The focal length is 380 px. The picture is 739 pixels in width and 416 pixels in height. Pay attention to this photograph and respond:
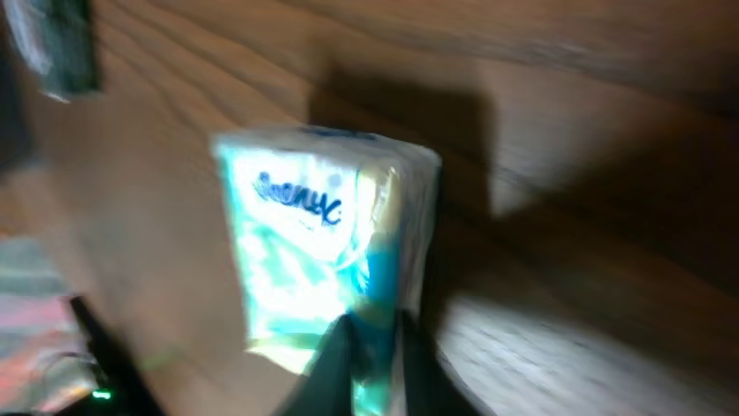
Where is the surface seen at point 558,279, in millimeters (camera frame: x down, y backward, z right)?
(16, -81, 42)

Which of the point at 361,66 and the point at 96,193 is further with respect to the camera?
the point at 96,193

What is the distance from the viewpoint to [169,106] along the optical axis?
0.176 metres

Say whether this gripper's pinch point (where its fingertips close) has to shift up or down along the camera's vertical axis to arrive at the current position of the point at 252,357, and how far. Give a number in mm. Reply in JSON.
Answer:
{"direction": "down", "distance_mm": 49}

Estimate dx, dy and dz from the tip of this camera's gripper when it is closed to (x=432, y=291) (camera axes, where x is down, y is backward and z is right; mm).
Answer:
(-11, -11, 19)

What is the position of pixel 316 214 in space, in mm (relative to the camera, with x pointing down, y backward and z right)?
(2, -87, -11)

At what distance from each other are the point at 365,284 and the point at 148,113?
0.563ft

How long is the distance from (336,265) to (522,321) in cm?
4.7

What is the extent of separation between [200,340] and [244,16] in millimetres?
218

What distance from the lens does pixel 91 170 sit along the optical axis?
0.302m

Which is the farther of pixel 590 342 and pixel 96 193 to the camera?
pixel 96 193

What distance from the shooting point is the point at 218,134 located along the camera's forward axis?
0.154 meters

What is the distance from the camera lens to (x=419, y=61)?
0.086m

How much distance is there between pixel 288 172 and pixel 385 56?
0.037 meters

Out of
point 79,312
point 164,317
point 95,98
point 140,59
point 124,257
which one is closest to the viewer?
point 140,59

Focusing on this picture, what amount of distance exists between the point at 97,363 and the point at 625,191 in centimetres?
62.9

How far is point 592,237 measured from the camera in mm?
74

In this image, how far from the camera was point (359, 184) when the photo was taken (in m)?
0.078

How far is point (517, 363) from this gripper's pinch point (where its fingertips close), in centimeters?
3.9

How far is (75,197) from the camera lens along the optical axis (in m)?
0.373

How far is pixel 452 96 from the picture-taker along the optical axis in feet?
0.275

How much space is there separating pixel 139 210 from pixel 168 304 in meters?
0.075

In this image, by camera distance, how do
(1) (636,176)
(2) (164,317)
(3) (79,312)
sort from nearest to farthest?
(1) (636,176), (2) (164,317), (3) (79,312)

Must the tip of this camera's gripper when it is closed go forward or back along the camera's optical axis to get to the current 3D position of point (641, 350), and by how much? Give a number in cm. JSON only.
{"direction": "back", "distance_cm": 2.0}

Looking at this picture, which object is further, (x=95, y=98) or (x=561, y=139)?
(x=95, y=98)

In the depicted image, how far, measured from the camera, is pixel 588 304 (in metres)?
0.079

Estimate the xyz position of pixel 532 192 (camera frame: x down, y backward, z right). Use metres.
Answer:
(-0.003, -0.079, 0.035)
